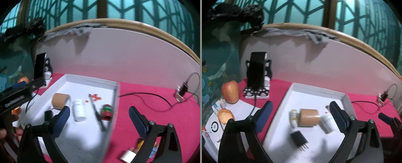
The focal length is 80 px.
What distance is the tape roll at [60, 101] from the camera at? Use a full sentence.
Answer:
Relative to the camera, the tape roll at [60, 101] sits at a depth of 20.6 centimeters.
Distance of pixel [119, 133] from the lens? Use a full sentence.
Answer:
Pixel [119, 133] sits 18.0 centimeters from the camera.
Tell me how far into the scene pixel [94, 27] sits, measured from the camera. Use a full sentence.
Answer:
Pixel [94, 27] appears at a camera distance of 26.5 centimeters.
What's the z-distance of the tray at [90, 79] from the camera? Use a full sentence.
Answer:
The camera is separated from the tray at [90, 79] by 32.8 centimeters.
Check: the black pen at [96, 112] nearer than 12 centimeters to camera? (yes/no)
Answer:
No.
